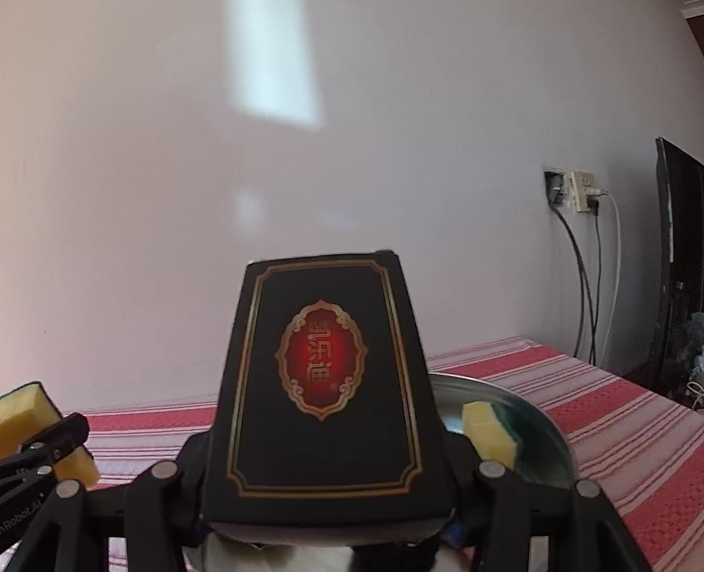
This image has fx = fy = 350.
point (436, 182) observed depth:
50.6 centimetres
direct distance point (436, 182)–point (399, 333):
45.8 centimetres
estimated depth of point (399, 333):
9.9 centimetres
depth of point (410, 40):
46.5 centimetres
